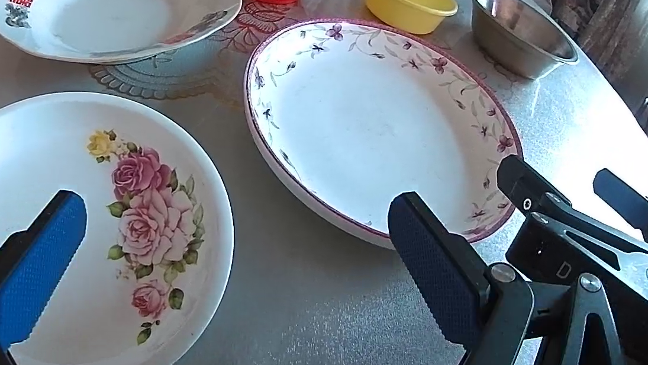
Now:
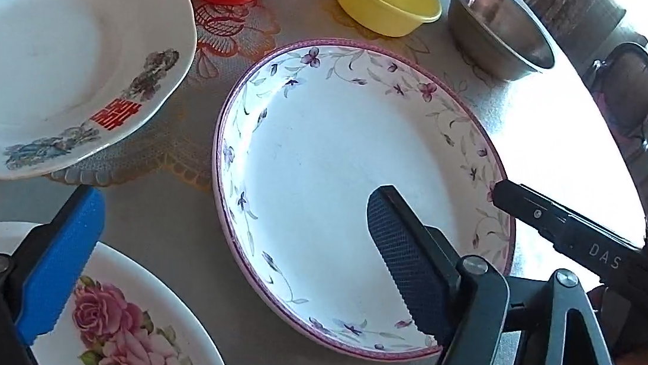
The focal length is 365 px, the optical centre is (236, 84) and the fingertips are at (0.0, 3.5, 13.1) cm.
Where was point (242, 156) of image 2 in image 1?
[270, 86]
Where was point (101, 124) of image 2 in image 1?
[165, 42]
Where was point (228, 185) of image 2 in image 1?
[256, 100]
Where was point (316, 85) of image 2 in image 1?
[339, 54]
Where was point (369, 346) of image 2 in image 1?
[372, 227]
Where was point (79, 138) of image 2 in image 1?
[148, 49]
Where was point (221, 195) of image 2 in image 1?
[249, 104]
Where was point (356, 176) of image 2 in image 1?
[371, 119]
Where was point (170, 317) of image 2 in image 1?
[192, 167]
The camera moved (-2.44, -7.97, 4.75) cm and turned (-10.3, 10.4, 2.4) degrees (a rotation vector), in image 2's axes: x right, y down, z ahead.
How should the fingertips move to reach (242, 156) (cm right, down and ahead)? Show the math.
Match in image 1: (270, 86)
Lens distortion: small
Corrected for the turn = (270, 86) rotated by (10.3, -10.4, -2.4) degrees = (202, 20)
Parallax in y = 20 − 156 = -136 px
Pixels from centre = 20 − 84 = -64 px
Depth = (focal length × move down − pixels from centre × move ahead) / parallax = (365 × (-7.97) − (-64) × 4.75) / (-136) = (-2909.05 − (-304)) / (-136) = -2605.05 / (-136) = 19.2 cm
Right of the camera = (x − centre x) × depth / focal length = (242 − 236) × 19.2 / 365 = 0.3 cm
Down from the camera = (y − centre y) × depth / focal length = (156 − 84) × 19.2 / 365 = 3.8 cm
Offset = (right, down, depth) − fingertips = (0.3, 3.8, 19.2) − (0.0, 3.5, 13.1) = (0.3, 0.3, 6.1) cm
Would the fingertips close on that exact spot? no
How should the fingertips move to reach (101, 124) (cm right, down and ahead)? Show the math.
Match in image 1: (165, 42)
Lens distortion: small
Corrected for the turn = (165, 42) rotated by (10.3, -10.4, -2.4) degrees = (85, -26)
Parallax in y = -26 − 124 = -150 px
Pixels from centre = -26 − 84 = -110 px
Depth = (focal length × move down − pixels from centre × move ahead) / parallax = (365 × (-7.97) − (-110) × 4.75) / (-150) = (-2909.05 − (-522.5)) / (-150) = -2386.55 / (-150) = 15.9 cm
Right of the camera ≈ -6.2 cm
Down from the camera ≈ 1.8 cm
Offset = (right, down, depth) − fingertips = (-6.2, 1.8, 15.9) − (0.0, 3.5, 13.1) = (-6.2, -1.7, 2.8) cm
Would the fingertips close on that exact spot? no
